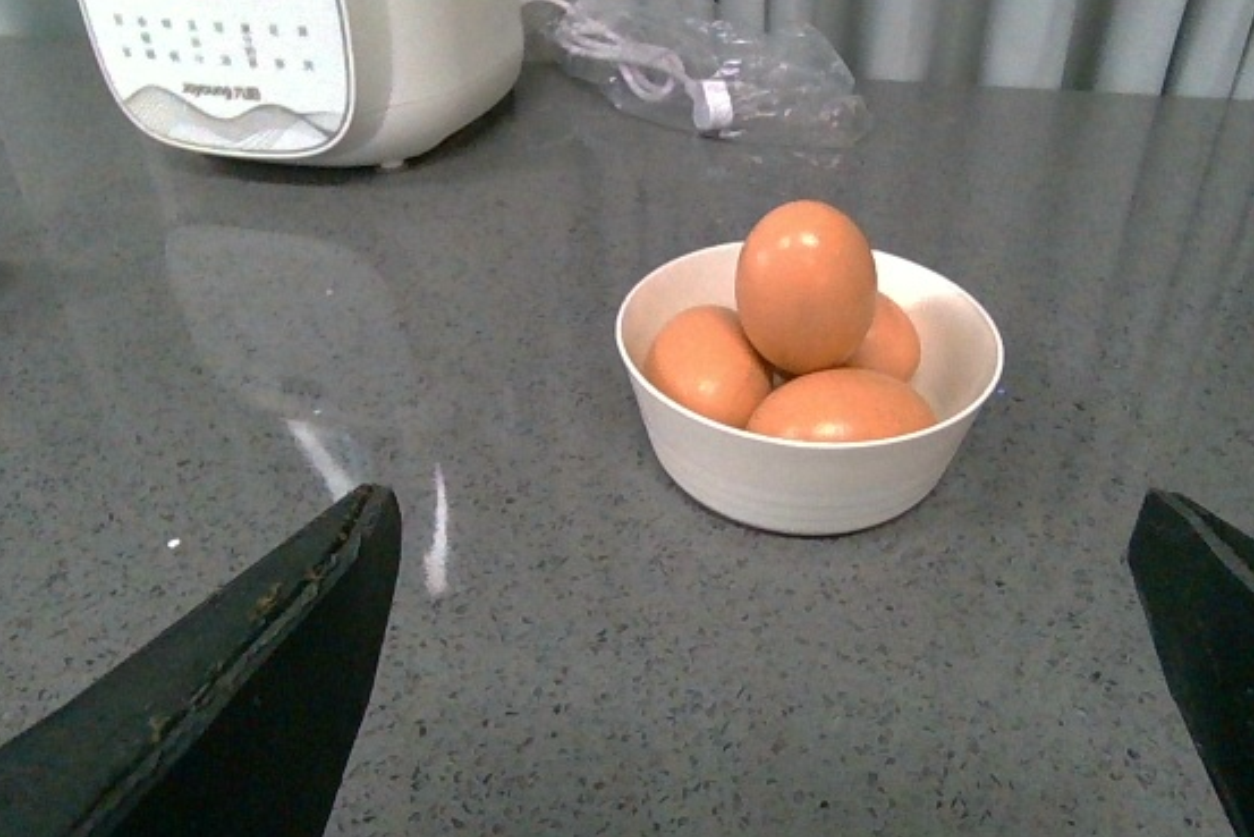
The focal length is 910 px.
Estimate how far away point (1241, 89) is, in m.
0.64
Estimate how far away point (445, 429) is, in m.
0.30
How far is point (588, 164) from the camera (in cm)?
51.0
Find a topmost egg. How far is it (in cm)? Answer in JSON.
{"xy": [803, 266], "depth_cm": 25.3}
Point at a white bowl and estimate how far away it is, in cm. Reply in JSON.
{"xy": [778, 484], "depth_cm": 24.3}
